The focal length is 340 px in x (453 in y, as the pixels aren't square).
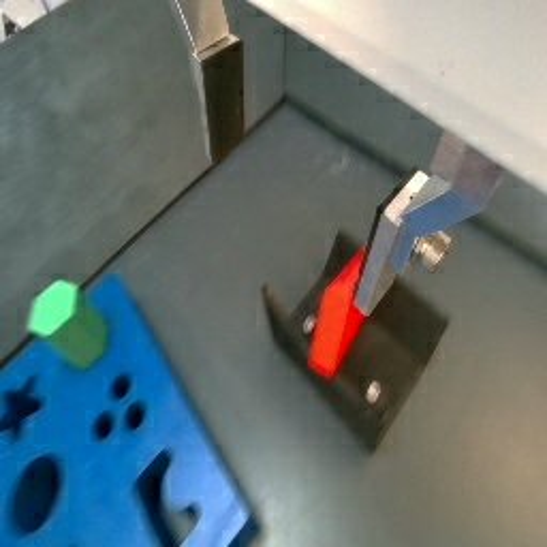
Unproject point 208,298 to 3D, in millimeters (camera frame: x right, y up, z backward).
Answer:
(-66, -19, -374)

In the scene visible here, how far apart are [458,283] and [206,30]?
0.308 m

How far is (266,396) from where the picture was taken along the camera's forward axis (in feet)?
1.036

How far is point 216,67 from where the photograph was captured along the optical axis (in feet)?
0.464

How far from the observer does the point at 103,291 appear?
336 mm

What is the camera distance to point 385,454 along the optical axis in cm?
27.8

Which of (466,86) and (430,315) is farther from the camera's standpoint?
(430,315)

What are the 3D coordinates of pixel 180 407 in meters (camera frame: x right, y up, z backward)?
(-0.070, -0.080, -0.270)

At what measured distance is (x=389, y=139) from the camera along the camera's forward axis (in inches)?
16.14

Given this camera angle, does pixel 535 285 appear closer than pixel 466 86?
No

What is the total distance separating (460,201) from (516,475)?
0.257m

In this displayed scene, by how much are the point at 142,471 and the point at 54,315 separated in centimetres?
11.6

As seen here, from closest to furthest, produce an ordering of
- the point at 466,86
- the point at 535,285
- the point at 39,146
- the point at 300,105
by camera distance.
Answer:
the point at 466,86 < the point at 535,285 < the point at 39,146 < the point at 300,105

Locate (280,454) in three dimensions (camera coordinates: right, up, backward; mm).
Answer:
(12, -117, -291)

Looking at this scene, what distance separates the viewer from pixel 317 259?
37.5 cm

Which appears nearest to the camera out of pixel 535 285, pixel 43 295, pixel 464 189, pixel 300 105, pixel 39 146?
pixel 464 189

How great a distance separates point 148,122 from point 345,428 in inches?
13.98

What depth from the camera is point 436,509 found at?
25.6 cm

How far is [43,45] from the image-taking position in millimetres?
376

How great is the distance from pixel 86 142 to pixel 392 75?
0.415 meters

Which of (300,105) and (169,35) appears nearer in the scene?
(169,35)

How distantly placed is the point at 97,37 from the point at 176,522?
40.8cm

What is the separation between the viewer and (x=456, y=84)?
63mm
